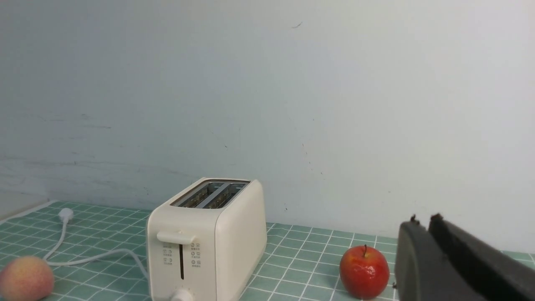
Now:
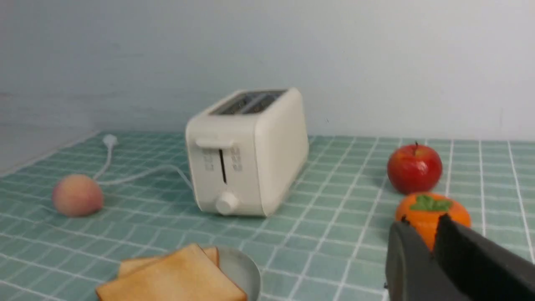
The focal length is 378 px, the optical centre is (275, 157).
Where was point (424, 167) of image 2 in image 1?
[372, 271]
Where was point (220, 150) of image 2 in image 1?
[180, 245]
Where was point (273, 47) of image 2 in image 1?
[240, 139]
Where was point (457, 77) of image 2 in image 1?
[403, 183]
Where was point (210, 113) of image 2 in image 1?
[173, 203]
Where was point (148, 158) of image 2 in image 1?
[103, 237]
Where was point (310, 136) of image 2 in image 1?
[269, 224]
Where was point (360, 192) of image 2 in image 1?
[314, 292]
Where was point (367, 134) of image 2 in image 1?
[323, 227]
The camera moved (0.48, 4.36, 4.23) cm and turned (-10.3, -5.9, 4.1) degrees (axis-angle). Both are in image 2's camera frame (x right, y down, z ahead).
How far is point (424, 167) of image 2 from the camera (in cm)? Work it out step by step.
In image 1: (372, 271)
Lens distortion: small
Corrected for the turn = (372, 271) rotated by (10.3, 5.9, -4.1) degrees = (416, 194)
Parallax in y = 194 − 167 = 27 px
Pixels from centre = 194 − 157 = 37 px
Depth = (focal length × move down − pixels from centre × move ahead) / parallax = (378 × 4.36 − 37 × 4.23) / 27 = (1648.08 − 156.51) / 27 = 1491.57 / 27 = 55.2 cm
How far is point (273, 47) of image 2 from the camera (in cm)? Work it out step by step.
In image 1: (240, 139)
Lens distortion: small
Corrected for the turn = (240, 139) rotated by (10.3, 5.9, -4.1) degrees = (275, 71)
Parallax in y = 71 − 47 = 24 px
Pixels from centre = 71 − 157 = -86 px
Depth = (focal length × move down − pixels from centre × move ahead) / parallax = (378 × 4.36 − (-86) × 4.23) / 24 = (1648.08 − (-363.78)) / 24 = 2011.86 / 24 = 83.8 cm
